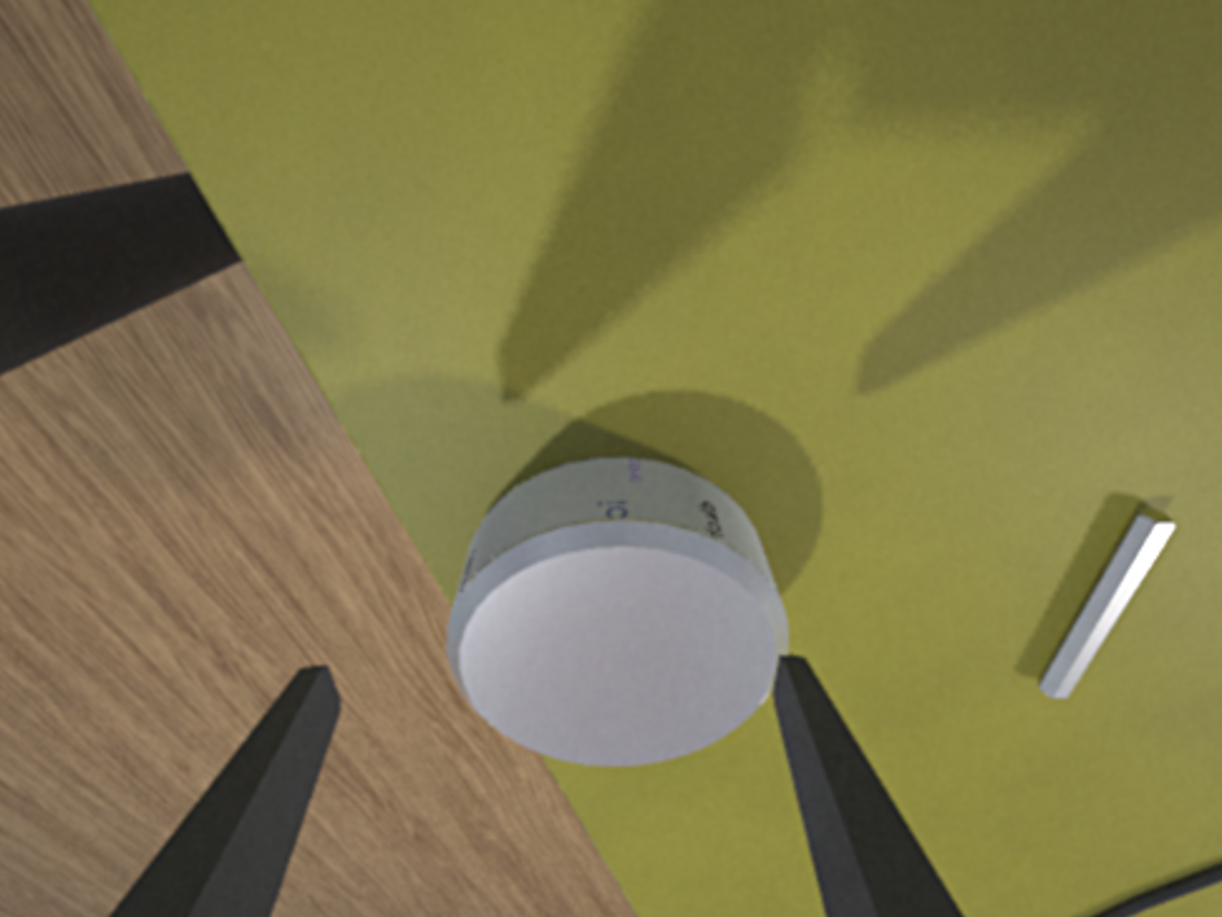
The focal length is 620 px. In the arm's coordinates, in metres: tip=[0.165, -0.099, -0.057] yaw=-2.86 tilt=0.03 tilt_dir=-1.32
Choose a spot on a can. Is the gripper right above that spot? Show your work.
Can: at (616, 613)
Where the gripper would land: (562, 578)
Gap right in the picture: about 0.011 m
Gap up in the picture: about -0.012 m
Picture right, in the arm's axes = (cos(yaw), sin(yaw)) = (cos(-2.86), sin(-2.86)) = (-0.961, -0.278)
Picture up, in the arm's axes = (-sin(yaw), cos(yaw)) = (0.278, -0.961)
Move = gap right * picture right + gap up * picture up = 0.011 * (-0.961, -0.278) + (-0.012) * (0.278, -0.961) = (-0.014, 0.008) m
New position = tip + move = (0.165, -0.099) + (-0.014, 0.008) = (0.151, -0.091) m
Length of the move = sqrt((-0.014)^2 + 0.008^2) = 0.016 m
Lined up (within 0.02 m)? 0.016 < 0.02, so yes
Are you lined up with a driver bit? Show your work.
Driver bit: at (1104, 600)
Where the gripper would land: (562, 578)
Gap right in the picture: about 0.155 m
Gap up in the picture: about -0.039 m
Picture right, in the arm's axes = (cos(yaw), sin(yaw)) = (cos(-2.86), sin(-2.86)) = (-0.961, -0.278)
Picture up, in the arm's axes = (-sin(yaw), cos(yaw)) = (0.278, -0.961)
Move = gap right * picture right + gap up * picture up = 0.155 * (-0.961, -0.278) + (-0.039) * (0.278, -0.961) = (-0.160, -0.006) m
New position = tip + move = (0.165, -0.099) + (-0.160, -0.006) = (0.005, -0.105) m
Length of the move = sqrt((-0.160)^2 + (-0.006)^2) = 0.160 m
Lined up (within 0.02 m)? 0.160 >= 0.02, so no
